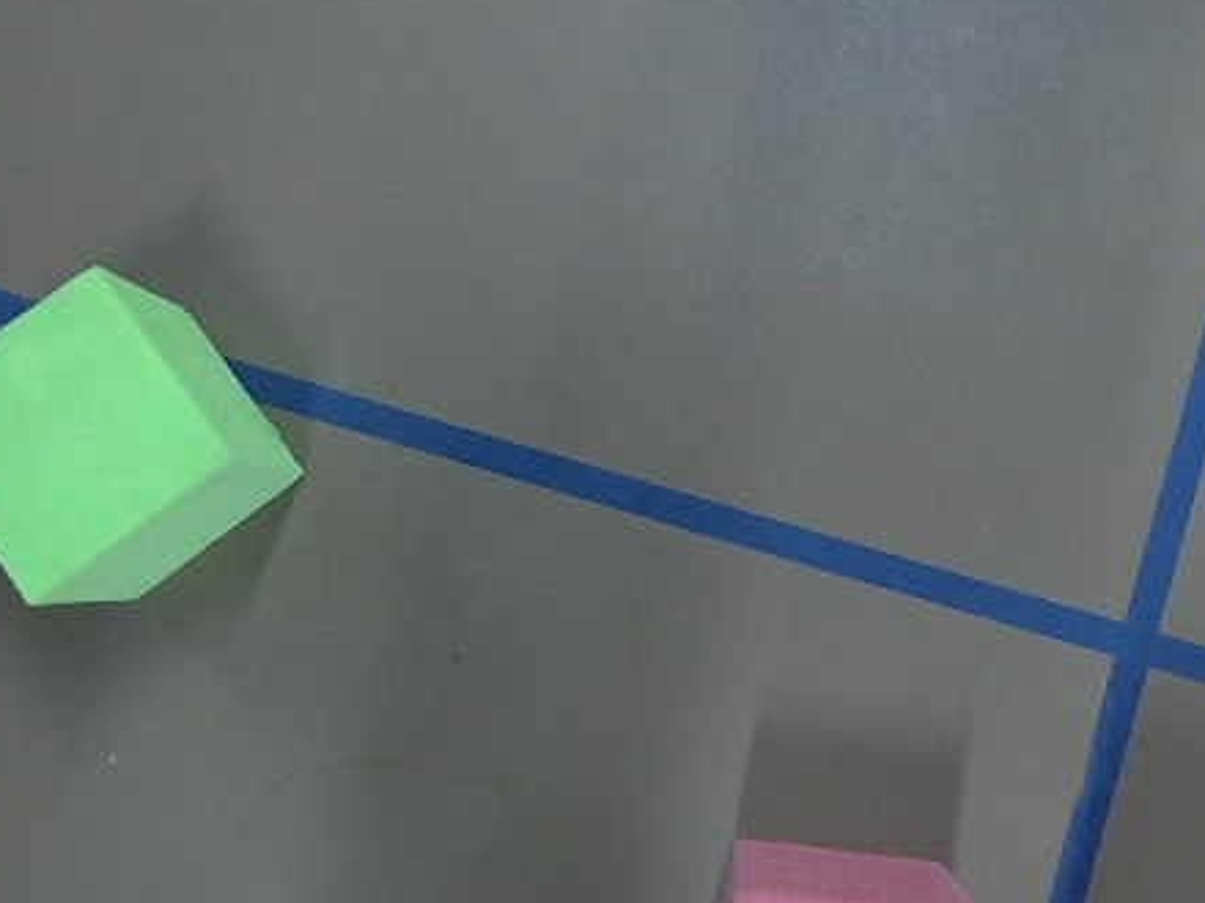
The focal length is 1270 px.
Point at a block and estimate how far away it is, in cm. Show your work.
Location: (97, 440)
Endpoints: (11, 324), (184, 561)
Span in the image = √((184 - 11)² + (561 - 324)²) = 293 px
Physical span ≈ 7.8 cm
Depth = focal length · physical span / span in the image = 1270 · 7.8 / 293 = 33.8 cm
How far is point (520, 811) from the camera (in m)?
0.361
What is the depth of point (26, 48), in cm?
37.9
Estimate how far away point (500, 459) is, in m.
0.369
